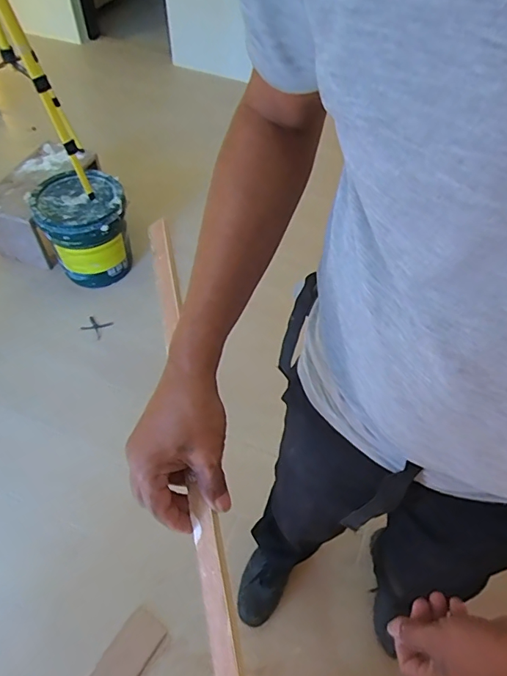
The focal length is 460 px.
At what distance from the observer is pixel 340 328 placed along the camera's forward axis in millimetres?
369

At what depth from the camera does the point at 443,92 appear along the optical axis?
0.578ft

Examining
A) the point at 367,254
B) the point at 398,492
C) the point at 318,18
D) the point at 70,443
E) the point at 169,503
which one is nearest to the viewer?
the point at 318,18

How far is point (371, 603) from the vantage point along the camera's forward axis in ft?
3.617

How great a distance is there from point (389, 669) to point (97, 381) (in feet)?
3.643

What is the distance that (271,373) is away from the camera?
1192 millimetres

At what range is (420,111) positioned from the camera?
18.8 cm

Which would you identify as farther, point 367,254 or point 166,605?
point 166,605

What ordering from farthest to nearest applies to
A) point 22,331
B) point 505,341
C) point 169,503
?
point 22,331 → point 169,503 → point 505,341

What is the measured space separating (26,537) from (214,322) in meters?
1.188

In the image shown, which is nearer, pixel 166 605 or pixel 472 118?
pixel 472 118

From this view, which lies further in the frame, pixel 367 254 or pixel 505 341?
pixel 367 254

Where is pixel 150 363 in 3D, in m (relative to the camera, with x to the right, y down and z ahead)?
(-0.348, 0.086, 1.561)

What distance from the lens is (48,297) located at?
5.440 feet

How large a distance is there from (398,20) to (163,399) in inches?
11.50

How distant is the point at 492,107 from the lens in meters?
0.164

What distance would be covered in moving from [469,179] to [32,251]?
1754 millimetres

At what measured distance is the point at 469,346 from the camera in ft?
0.782

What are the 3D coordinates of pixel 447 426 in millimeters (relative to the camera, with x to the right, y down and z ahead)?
(123, 56, 289)

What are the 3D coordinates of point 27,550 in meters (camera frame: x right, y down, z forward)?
(-0.600, 0.566, 1.230)

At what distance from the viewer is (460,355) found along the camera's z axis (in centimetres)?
24.4

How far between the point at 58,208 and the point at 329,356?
1.347 metres

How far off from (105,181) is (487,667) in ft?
5.161
